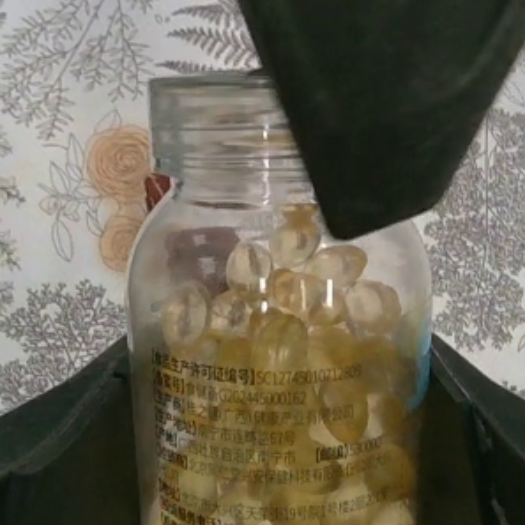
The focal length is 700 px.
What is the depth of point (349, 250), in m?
0.099
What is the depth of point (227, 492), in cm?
10.0
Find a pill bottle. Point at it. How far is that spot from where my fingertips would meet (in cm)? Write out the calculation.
Where the fingertips would meet: pixel (284, 341), depth ≈ 14.9 cm
Pill bottle: pixel (280, 336), depth ≈ 9.6 cm
Forward = object depth - fingertip depth = 9.6 - 14.9 = -5.3 cm
Right of the fingertips ≈ 0.0 cm
Down from the fingertips ≈ -0.7 cm
Distance = √(forward² + right² + down²) = √((-5.3)² + 0.0² + (-0.7)²) = 5.3 cm
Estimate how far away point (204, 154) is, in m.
0.095
